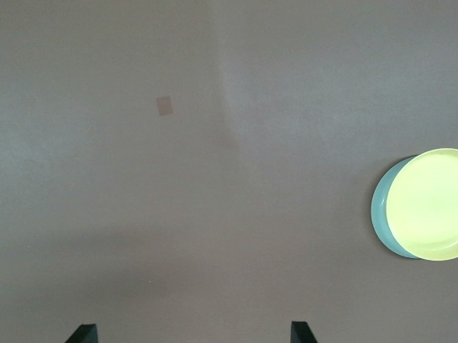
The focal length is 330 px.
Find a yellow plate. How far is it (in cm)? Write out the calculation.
Location: (434, 197)
Edge pixels: (434, 150), (434, 260)
Size in the image = 260 - 150 = 110 px
Real size: about 18.3 cm
Distance from the camera = focal length * real size / size in the image = 330 * 18.3 / 110 = 54.9 cm
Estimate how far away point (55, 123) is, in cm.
54.4
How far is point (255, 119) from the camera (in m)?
0.544
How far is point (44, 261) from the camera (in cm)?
57.2
